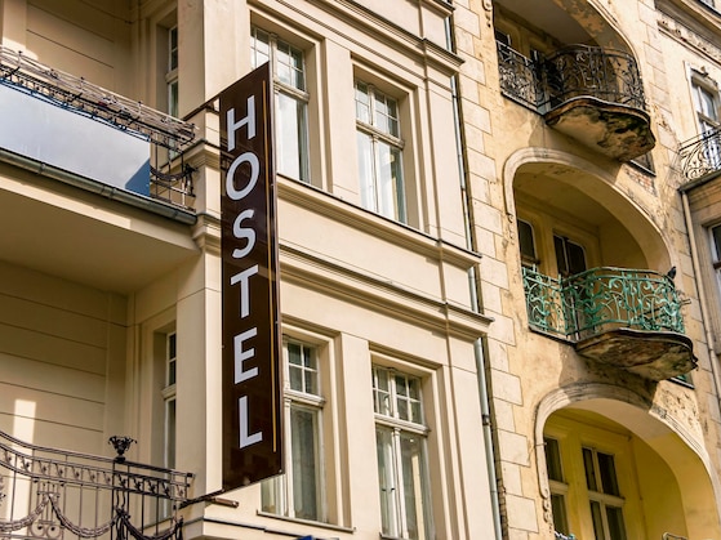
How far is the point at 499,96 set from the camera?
17091mm

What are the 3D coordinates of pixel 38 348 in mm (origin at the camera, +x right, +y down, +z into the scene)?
(-3006, 733, 11513)

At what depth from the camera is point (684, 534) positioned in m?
17.2

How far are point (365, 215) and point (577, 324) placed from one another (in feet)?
15.3

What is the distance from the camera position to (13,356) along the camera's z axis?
37.2ft

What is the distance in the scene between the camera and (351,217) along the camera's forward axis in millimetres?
13414

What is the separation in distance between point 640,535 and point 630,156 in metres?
5.55

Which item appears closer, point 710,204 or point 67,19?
point 67,19

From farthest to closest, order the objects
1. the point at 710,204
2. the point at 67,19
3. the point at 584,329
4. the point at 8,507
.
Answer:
the point at 710,204 → the point at 584,329 → the point at 67,19 → the point at 8,507

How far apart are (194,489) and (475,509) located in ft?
11.9

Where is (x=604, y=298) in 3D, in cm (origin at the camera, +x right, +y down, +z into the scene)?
(342, 40, 1732)

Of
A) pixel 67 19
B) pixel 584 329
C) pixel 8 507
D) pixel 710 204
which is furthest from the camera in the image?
pixel 710 204

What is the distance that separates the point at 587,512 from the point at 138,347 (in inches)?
302

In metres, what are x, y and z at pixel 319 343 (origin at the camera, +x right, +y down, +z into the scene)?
(-0.42, 0.76, 12.68)

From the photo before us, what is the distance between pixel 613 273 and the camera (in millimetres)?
19353

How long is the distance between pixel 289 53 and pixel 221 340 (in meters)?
4.19

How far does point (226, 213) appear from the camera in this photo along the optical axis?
11541mm

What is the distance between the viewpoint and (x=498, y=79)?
17294 mm

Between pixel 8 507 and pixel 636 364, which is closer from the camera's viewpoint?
pixel 8 507

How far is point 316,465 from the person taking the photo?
40.0 feet

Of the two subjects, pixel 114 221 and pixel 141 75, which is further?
pixel 141 75

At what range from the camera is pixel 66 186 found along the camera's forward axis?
36.2 ft

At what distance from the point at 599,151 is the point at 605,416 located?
394 centimetres
